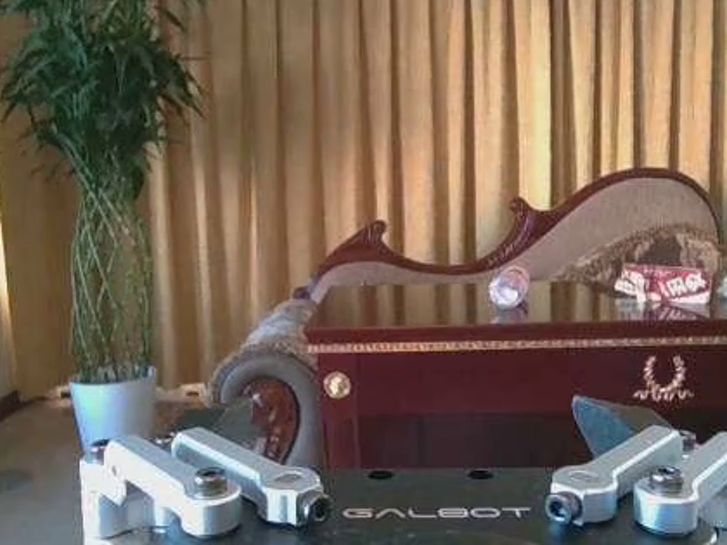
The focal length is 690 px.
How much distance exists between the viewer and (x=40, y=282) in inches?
129.99

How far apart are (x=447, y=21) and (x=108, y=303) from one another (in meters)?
1.94

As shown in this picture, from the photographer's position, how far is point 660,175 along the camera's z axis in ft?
8.68

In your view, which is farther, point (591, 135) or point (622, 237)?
point (591, 135)

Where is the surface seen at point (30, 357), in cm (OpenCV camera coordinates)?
(-161.6, 41.0, 335.4)

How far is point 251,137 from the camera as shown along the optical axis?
3.22 metres

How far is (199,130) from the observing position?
3.23m

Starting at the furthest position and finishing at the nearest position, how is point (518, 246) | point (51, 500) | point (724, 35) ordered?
point (724, 35)
point (518, 246)
point (51, 500)

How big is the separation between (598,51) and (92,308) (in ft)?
8.19

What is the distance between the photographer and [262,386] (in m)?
1.85

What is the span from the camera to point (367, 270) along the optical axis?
2655 millimetres

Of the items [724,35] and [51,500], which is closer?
[51,500]

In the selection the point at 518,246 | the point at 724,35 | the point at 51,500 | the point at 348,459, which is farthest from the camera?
the point at 724,35

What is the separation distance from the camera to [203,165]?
3237 millimetres

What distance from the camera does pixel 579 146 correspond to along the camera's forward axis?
10.476 feet

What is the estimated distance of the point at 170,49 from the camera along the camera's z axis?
3143 millimetres

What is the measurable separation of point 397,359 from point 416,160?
218.4 cm

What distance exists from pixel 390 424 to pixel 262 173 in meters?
1.98

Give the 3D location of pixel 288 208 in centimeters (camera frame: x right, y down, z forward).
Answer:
(-35.6, -30.8, 326.4)

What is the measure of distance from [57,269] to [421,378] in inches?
104.67

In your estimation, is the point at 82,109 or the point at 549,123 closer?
the point at 82,109

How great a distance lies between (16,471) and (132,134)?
1.37 meters

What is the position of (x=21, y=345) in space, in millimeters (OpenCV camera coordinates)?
(-1654, 351, 3344)
